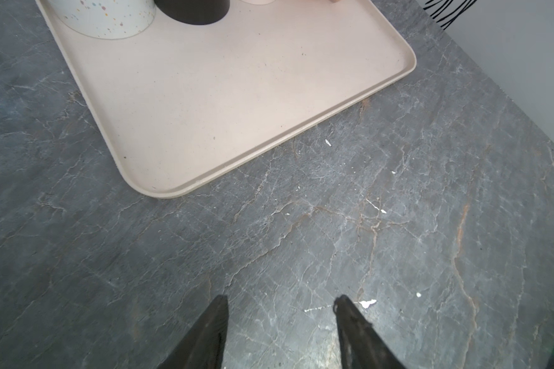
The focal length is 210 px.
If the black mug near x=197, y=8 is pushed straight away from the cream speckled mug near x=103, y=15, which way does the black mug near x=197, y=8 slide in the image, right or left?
right
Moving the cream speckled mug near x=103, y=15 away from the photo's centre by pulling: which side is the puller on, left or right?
left
